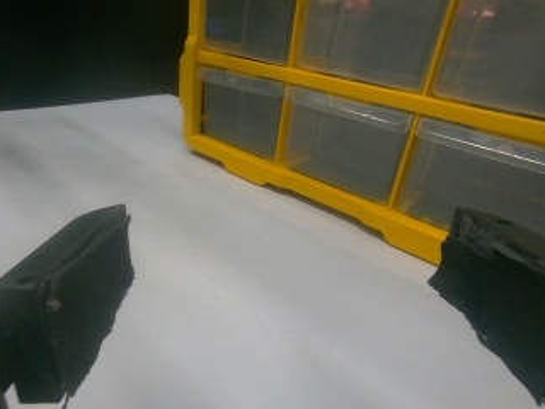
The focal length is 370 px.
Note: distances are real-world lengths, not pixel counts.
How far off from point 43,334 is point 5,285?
0.035ft

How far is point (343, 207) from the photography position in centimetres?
33.9

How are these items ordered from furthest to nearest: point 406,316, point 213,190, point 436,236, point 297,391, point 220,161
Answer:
point 220,161, point 213,190, point 436,236, point 406,316, point 297,391

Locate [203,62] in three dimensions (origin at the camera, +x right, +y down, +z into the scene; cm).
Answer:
(-7.5, -15.4, 39.6)

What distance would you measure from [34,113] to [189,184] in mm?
337

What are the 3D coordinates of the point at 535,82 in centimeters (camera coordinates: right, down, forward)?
(16.2, -7.5, 23.8)

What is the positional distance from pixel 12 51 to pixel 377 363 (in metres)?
0.61

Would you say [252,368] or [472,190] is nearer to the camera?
[252,368]

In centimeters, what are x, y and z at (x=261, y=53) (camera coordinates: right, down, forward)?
(-1.1, -14.5, 35.6)

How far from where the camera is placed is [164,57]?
670mm

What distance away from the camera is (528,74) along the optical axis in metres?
0.24

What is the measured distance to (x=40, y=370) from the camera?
64 mm

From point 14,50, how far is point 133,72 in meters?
0.18

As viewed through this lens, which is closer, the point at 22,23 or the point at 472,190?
the point at 472,190

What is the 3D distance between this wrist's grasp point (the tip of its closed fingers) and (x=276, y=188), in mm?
280

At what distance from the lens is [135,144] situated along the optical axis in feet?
1.51

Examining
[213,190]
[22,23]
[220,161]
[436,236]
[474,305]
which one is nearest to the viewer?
[474,305]

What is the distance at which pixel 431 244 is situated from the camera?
0.29 m

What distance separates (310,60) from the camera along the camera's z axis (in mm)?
328

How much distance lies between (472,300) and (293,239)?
233mm

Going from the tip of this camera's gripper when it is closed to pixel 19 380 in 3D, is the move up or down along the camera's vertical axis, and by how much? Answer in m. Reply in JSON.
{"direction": "down", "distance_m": 0.026}

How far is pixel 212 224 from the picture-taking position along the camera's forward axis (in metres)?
0.31

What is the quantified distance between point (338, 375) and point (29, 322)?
16.8cm

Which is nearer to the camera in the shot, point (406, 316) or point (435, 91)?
point (406, 316)

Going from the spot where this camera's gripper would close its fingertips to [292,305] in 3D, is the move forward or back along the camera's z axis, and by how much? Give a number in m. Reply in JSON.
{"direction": "forward", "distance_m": 0.125}

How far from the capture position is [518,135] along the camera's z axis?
245 mm

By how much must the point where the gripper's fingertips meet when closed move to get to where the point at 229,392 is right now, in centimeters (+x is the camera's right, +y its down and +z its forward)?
(-2.2, 8.5, 6.5)
